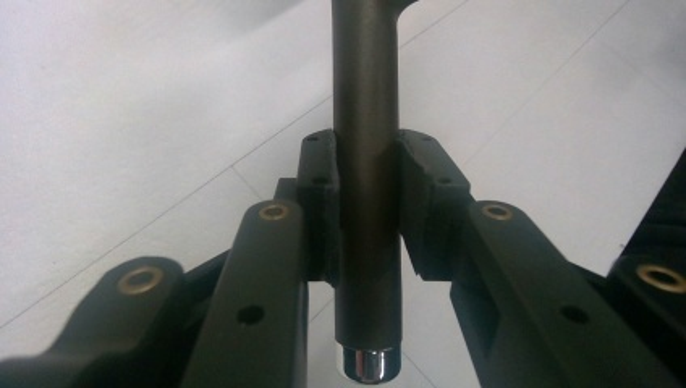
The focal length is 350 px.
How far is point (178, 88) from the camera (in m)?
0.214
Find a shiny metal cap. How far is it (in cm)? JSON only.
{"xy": [369, 367], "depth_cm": 10.2}
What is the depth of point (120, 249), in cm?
17.5
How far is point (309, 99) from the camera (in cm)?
22.7
